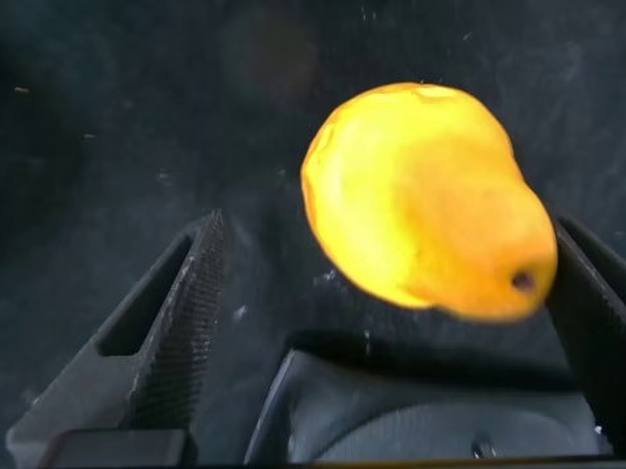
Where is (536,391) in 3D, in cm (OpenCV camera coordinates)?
(10.7, 7.5, 19.3)

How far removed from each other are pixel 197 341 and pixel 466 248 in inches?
2.49

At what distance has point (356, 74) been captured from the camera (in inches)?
6.06

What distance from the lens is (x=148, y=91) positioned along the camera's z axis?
5.62 inches

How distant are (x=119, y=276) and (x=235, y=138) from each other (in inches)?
2.50

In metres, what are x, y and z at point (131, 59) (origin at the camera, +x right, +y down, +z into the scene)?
(-0.059, -0.057, 0.140)

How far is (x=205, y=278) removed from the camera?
10.5cm

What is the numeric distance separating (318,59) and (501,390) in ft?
0.54

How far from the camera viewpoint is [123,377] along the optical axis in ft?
0.24

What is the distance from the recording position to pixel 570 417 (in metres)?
0.19

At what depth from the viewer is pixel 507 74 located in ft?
0.55

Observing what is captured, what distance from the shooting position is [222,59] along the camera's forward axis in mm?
145

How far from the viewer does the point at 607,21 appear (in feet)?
0.56

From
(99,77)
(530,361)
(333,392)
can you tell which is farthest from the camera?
(530,361)

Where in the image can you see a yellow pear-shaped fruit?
(427,196)

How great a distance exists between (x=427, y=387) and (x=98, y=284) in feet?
0.43

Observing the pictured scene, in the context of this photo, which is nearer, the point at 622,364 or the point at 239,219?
the point at 622,364

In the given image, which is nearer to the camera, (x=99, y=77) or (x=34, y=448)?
(x=34, y=448)
